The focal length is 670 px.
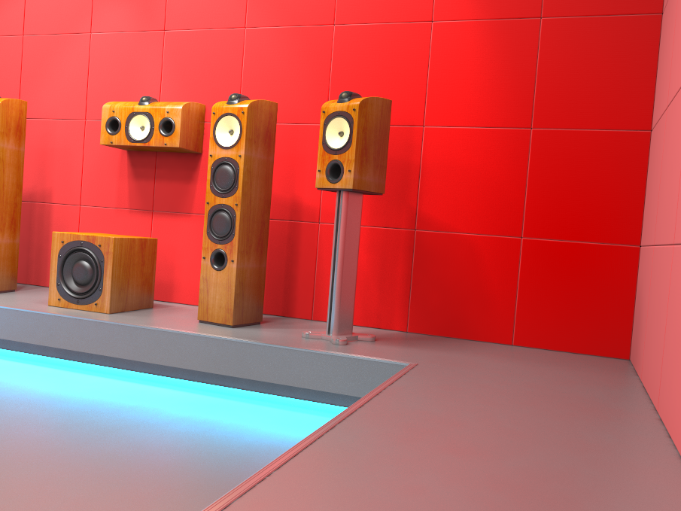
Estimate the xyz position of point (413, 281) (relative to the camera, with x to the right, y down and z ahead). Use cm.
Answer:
(35, 13, 324)

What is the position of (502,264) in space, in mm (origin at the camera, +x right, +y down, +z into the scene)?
(750, 42, 3105)

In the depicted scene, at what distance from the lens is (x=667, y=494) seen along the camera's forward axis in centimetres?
131

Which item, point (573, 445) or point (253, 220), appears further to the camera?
point (253, 220)

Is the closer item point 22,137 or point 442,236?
point 442,236

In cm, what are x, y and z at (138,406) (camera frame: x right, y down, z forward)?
(-76, 57, 250)

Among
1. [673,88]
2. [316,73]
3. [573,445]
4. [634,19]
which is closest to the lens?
[573,445]

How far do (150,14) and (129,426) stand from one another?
2.44 metres

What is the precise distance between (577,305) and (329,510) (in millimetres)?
2184

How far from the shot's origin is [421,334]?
3224 mm

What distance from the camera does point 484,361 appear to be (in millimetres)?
2624

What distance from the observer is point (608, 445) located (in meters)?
1.61

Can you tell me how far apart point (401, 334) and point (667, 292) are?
4.51ft

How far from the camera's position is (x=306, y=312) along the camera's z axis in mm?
3428

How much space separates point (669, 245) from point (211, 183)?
6.17 ft

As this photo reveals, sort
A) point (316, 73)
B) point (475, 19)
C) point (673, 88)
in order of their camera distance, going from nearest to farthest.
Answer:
point (673, 88)
point (475, 19)
point (316, 73)

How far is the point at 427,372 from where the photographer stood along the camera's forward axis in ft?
7.59

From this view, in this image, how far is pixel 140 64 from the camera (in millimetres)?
3744

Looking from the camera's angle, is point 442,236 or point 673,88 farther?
point 442,236

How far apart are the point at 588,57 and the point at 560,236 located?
802 millimetres

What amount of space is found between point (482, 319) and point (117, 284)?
172cm

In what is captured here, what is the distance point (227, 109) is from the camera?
2978 mm

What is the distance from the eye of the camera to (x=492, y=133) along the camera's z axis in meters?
3.11
